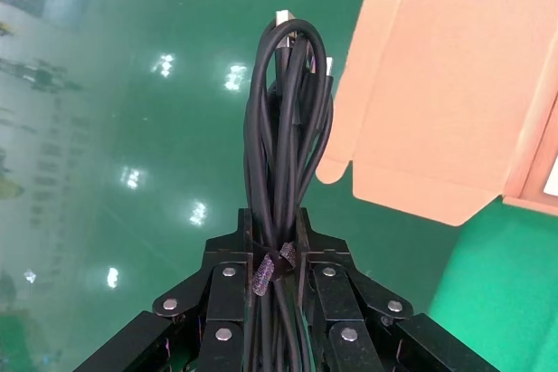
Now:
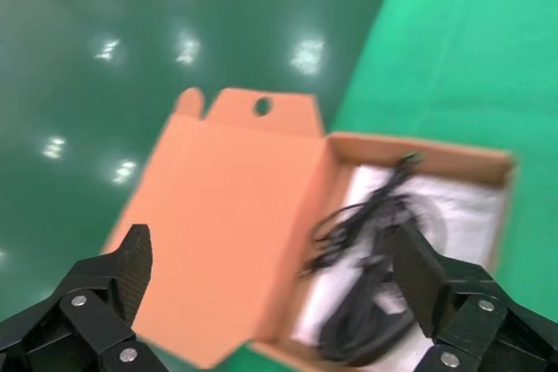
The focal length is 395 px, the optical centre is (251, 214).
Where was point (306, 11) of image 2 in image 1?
out of view
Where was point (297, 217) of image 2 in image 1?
[556, 65]
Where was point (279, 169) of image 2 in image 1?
[527, 15]
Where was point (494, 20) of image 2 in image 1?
out of view
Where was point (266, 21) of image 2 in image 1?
out of view
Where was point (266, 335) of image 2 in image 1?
[519, 190]
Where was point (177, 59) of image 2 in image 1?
out of view
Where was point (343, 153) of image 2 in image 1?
out of view
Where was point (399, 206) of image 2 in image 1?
out of view
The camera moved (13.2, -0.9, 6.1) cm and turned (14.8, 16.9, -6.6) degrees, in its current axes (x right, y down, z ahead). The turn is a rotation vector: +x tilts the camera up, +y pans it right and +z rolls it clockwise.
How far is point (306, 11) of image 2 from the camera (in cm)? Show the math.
In image 1: out of view, so can't triangulate
Depth by eye ≈ 53.9 cm
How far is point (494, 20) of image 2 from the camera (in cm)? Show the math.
In image 1: out of view, so can't triangulate
Depth by eye ≈ 41.3 cm
